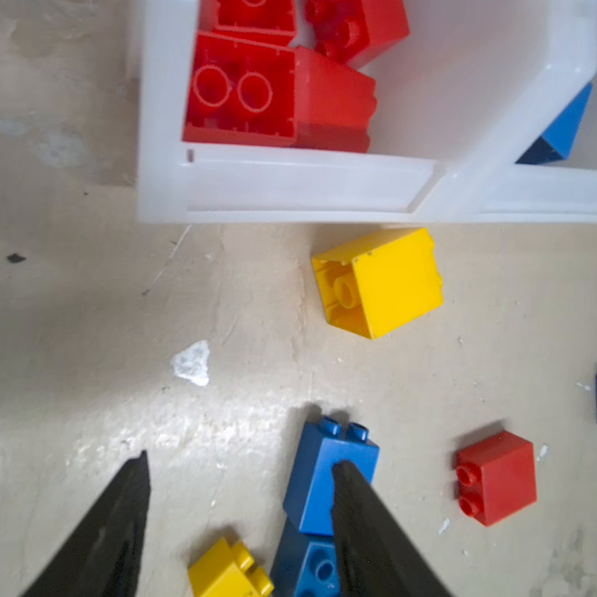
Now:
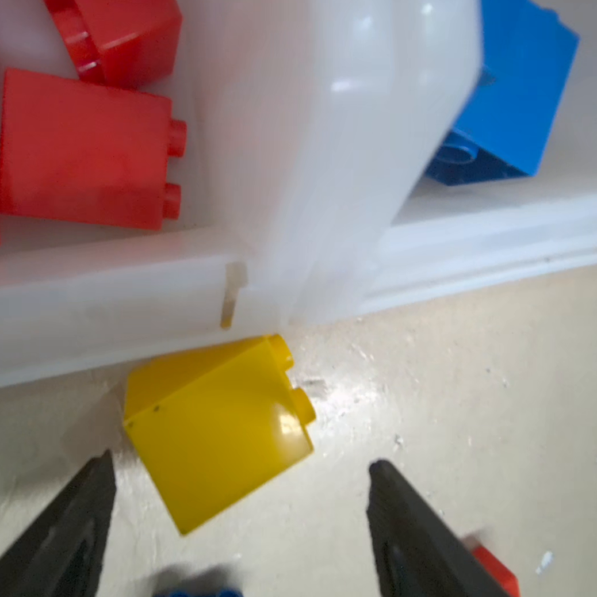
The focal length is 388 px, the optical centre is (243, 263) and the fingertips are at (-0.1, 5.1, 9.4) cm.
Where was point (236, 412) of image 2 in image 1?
[408, 269]
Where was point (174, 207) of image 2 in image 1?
[367, 145]
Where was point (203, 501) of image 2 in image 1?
[385, 320]
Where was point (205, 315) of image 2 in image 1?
[408, 198]
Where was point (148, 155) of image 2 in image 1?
[360, 111]
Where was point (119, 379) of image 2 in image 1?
[304, 258]
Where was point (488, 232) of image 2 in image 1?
[550, 179]
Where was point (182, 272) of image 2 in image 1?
[410, 165]
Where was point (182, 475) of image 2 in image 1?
[379, 299]
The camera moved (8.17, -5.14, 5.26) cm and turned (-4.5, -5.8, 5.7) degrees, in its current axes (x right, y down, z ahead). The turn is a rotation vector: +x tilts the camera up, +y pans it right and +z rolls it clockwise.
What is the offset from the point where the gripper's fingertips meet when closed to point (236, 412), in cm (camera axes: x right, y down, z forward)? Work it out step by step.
Same point in image 1: (408, 269)
Lens distortion: small
With the camera's turn undone = (408, 269) rotated by (4.5, 5.8, -5.7) degrees = (456, 219)
Parallax in x = 456 - 236 = 220 px
Pixels from centre = 456 - 243 = 213 px
Depth = (focal length × move right - pixels from centre × move ahead) / parallax = (388 × 8.17 - 213 × 5.26) / 220 = (3169.96 - 1120.38) / 220 = 2049.58 / 220 = 9.3 cm
Right of the camera ≈ -0.2 cm
Down from the camera ≈ 3.4 cm
From the fingertips = (right, down, depth) - fingertips = (-0.2, 3.4, 9.3) - (-0.1, 5.1, 9.4) = (-0.1, -1.7, -0.1) cm
Between the fingers? maybe
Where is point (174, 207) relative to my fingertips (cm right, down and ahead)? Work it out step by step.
Same point in image 1: (367, 145)
Lens distortion: small
With the camera's turn undone = (367, 145) rotated by (4.5, 5.8, -5.7) degrees = (401, 91)
Parallax in x = 401 - 174 = 227 px
Pixels from centre = 401 - 243 = 158 px
Depth = (focal length × move right - pixels from centre × move ahead) / parallax = (388 × 8.17 - 158 × 5.26) / 227 = (3169.96 - 831.08) / 227 = 2338.88 / 227 = 10.3 cm
Right of the camera = (x - centre x) × depth / focal length = (174 - 243) × 10.3 / 388 = -1.8 cm
Down from the camera = (y - centre y) × depth / focal length = (207 - 263) × 10.3 / 388 = -1.5 cm
From the fingertips = (right, down, depth) - fingertips = (-1.8, -1.5, 10.3) - (-0.1, 5.1, 9.4) = (-1.7, -6.6, 0.9) cm
Between the fingers? no
